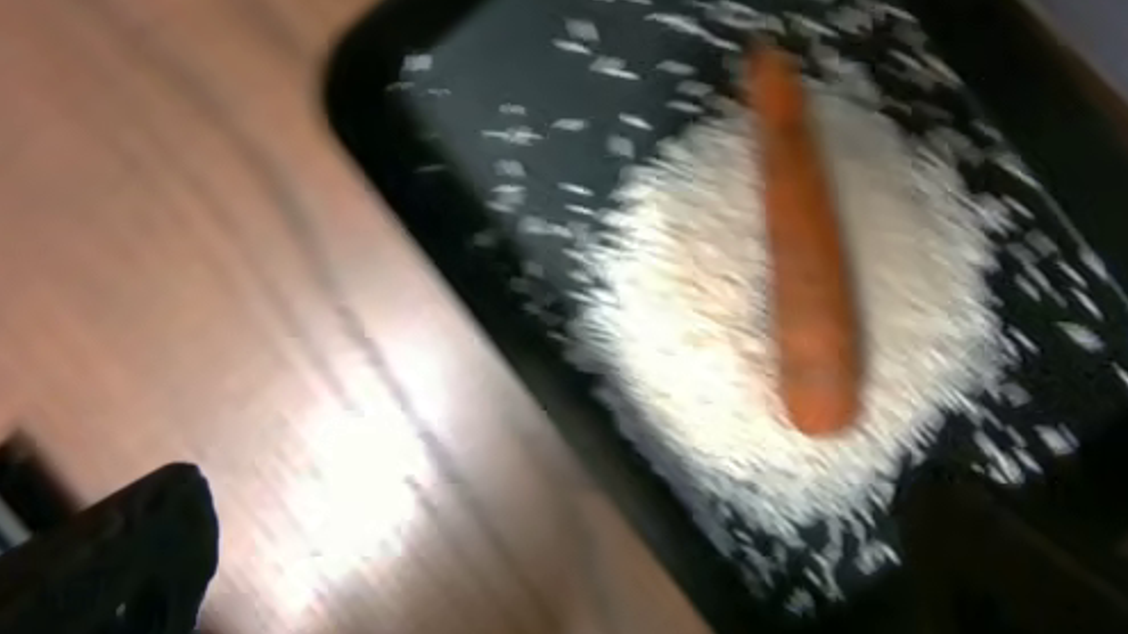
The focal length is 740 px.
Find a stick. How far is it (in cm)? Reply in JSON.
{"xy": [805, 261], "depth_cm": 23.5}
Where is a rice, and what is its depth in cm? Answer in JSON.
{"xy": [732, 363], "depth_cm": 25.8}
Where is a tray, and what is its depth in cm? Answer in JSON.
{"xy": [479, 78], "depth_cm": 26.3}
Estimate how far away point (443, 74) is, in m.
0.264
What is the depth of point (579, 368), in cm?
26.5
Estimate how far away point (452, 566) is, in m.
0.278
